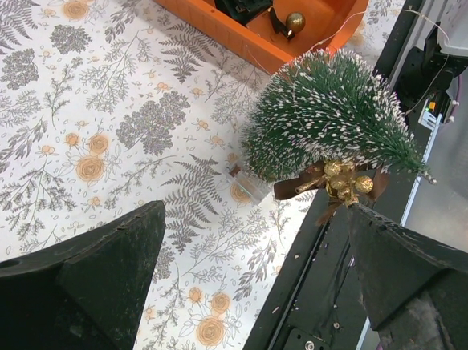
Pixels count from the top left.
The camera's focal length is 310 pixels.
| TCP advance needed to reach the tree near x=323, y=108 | 8 cm |
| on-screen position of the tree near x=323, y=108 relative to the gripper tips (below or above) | above |
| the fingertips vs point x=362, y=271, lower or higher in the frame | higher |
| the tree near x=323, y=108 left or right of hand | right |
